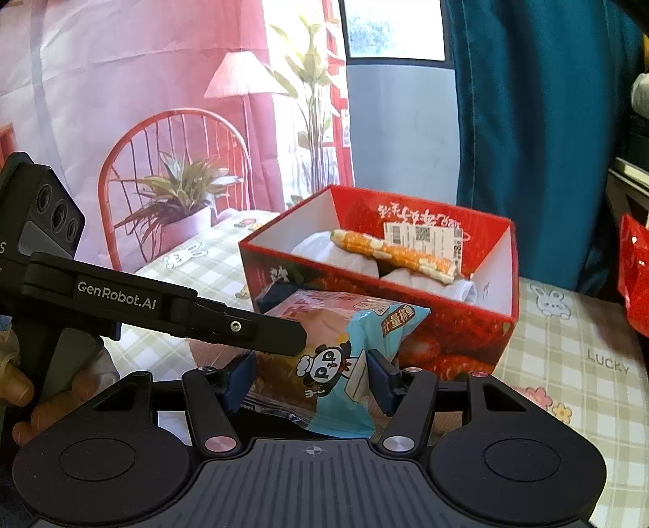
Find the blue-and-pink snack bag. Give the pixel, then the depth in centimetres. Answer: (345, 345), 12.9 centimetres
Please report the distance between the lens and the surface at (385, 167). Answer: 193.5 centimetres
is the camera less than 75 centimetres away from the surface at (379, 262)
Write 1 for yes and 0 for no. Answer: 1
